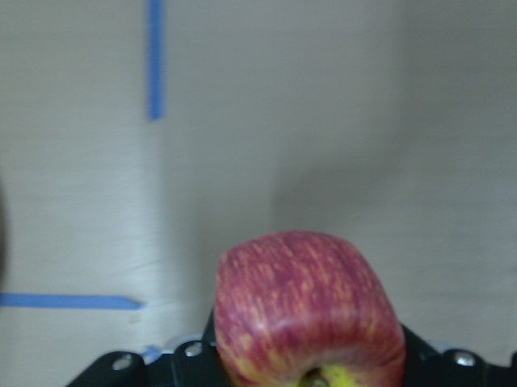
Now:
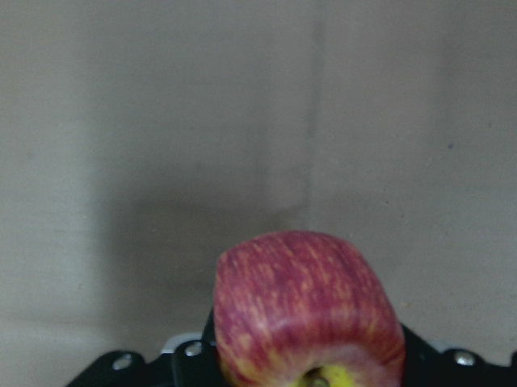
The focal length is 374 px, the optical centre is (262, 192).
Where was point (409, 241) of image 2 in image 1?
out of view
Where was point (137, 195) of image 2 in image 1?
[392, 201]
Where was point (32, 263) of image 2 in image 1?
hidden
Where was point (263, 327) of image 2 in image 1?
moved
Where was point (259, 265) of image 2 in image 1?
moved
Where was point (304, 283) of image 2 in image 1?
moved
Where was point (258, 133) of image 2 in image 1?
[484, 152]
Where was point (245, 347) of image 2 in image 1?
moved
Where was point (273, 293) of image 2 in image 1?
moved
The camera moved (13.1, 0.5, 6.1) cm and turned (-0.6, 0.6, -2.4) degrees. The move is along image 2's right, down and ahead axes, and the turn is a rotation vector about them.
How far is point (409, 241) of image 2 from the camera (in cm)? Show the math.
In image 1: out of view, so can't triangulate
Estimated depth ≈ 16.4 cm
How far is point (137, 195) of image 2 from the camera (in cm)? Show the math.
In image 1: (392, 201)
Lens distortion: small
Corrected for the turn = (392, 201) rotated by (0.6, -0.6, 2.4) degrees = (387, 202)
Disparity in x = 387 - 137 = 250 px
Pixels from centre = 387 - 262 = 125 px
Depth = (focal length × move right - pixels from centre × move ahead) / disparity = (374 × 13.1 - 125 × 6.1) / 250 = (4899.4 - 762.5) / 250 = 4136.9 / 250 = 16.5 cm
